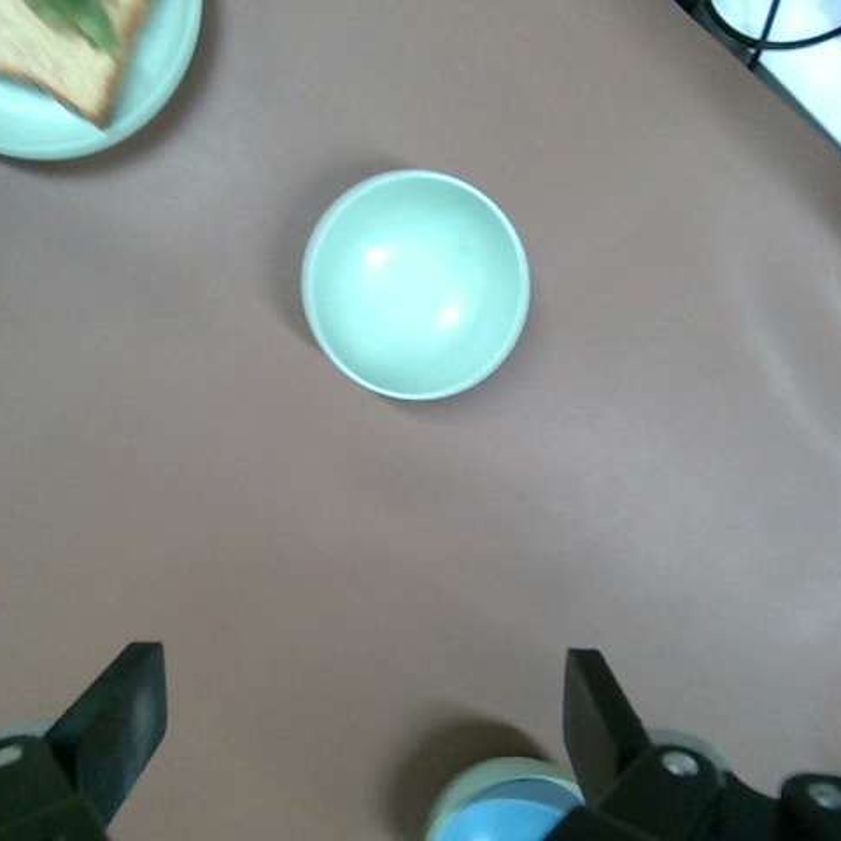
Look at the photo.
- How wide does the green bowl at pixel (x=416, y=288) measure?
- 13.7 cm
- distance camera the green bowl at pixel (x=416, y=288)
- 45.3 cm
